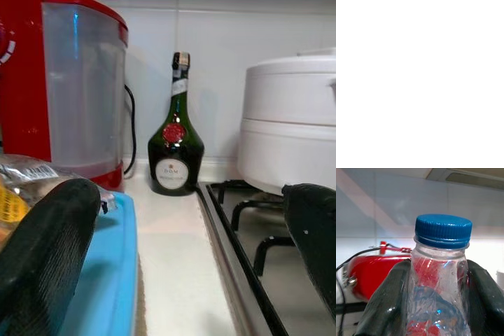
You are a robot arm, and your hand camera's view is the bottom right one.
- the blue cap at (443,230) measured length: 3 cm
